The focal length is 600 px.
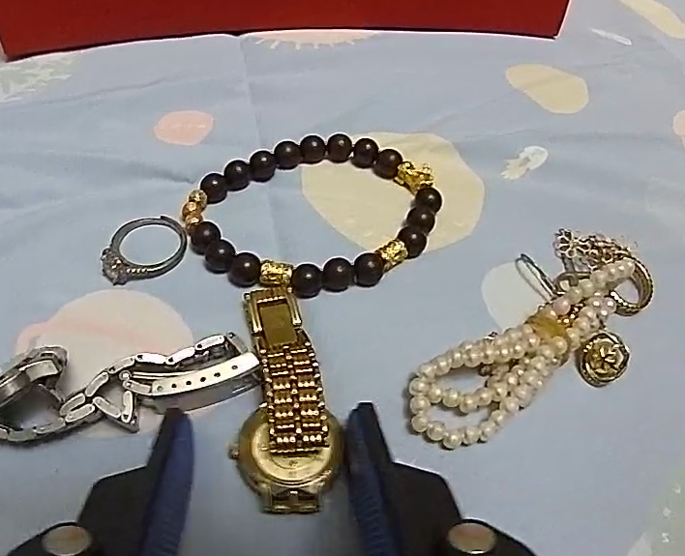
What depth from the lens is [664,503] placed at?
0.119 metres

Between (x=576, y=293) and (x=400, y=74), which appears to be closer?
(x=576, y=293)

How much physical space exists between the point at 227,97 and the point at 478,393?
12.5cm

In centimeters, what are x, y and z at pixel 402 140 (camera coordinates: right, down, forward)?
(1.9, -4.3, 18.4)

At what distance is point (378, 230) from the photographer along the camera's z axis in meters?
0.161

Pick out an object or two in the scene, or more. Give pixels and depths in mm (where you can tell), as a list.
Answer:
- ring (145, 248)
- silver watch (87, 393): 122 mm
- pearl strand (514, 374)
- dark bead bracelet (320, 209)
- gold watch (288, 448): 115 mm
- planet-print cloth (464, 94): 202 mm

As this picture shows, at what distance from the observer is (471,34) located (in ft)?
0.753

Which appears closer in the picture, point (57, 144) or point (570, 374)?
point (570, 374)

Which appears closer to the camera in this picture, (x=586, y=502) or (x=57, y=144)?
(x=586, y=502)

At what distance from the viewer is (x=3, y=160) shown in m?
0.169

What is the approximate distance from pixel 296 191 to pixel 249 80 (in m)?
0.056

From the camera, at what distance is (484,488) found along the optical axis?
4.72 inches

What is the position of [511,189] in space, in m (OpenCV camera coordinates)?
(0.051, -0.027, 0.175)

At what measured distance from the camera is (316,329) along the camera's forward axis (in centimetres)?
14.1

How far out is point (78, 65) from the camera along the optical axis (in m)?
0.202

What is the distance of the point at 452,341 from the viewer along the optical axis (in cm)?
14.2

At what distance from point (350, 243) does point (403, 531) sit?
87 mm

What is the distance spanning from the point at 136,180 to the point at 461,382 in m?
0.106
